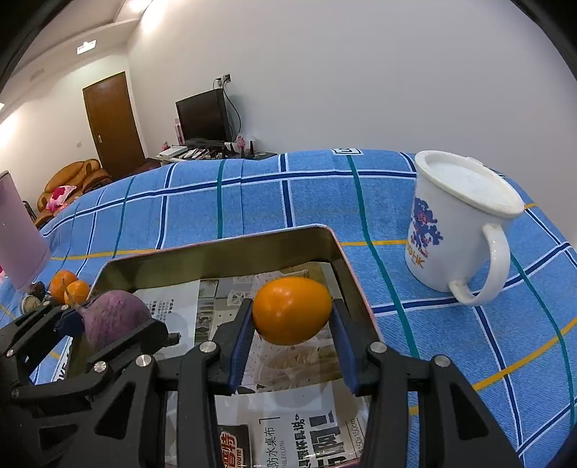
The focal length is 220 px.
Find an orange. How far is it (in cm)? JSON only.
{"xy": [292, 309], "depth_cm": 9.7}
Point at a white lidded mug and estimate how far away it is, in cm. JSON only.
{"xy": [458, 223], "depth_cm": 11.4}
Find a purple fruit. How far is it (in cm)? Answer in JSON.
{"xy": [115, 318], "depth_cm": 9.0}
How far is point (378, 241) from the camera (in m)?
0.213
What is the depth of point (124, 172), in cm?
317.2
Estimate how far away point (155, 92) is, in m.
2.031
